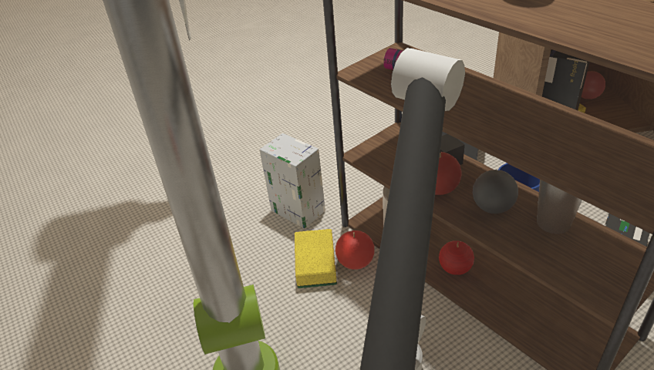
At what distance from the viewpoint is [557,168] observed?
672 millimetres

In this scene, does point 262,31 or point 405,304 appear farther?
point 262,31

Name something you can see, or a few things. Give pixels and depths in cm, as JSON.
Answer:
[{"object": "box", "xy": [293, 179], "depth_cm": 103.9}, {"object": "ball", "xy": [593, 85], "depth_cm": 131.5}, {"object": "sponge", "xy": [315, 258], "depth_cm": 99.9}]

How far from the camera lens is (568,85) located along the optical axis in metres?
1.190

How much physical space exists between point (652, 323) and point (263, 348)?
58.8cm

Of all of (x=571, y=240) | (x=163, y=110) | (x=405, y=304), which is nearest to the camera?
(x=405, y=304)

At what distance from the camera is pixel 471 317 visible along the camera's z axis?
36.18 inches

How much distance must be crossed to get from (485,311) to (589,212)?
33.9 cm

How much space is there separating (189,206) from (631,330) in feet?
2.313

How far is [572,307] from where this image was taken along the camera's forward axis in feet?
2.986

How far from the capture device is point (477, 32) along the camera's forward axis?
171.5 cm

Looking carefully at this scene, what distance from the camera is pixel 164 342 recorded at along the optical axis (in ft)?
3.048

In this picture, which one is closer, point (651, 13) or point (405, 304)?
point (405, 304)

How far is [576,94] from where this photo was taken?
1.190m

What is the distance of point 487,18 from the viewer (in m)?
0.627

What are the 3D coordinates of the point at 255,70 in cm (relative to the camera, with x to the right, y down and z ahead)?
(-21.0, -33.7, 164.0)

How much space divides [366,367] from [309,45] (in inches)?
56.47

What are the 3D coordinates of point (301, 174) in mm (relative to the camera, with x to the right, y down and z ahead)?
(-48, -19, 1033)
